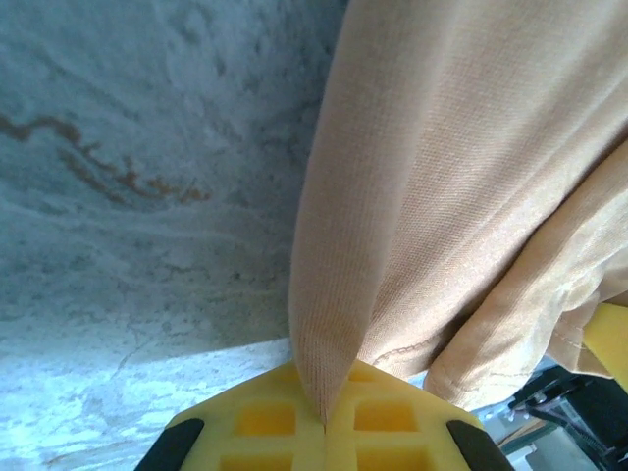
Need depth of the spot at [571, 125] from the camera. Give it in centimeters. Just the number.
7.7

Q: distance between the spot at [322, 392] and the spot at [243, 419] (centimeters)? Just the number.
1.5

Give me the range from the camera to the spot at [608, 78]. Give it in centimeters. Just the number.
7.0

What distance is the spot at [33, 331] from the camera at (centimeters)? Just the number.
6.3

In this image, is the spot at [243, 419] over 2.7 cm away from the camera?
yes

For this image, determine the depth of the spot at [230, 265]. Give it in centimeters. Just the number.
6.9

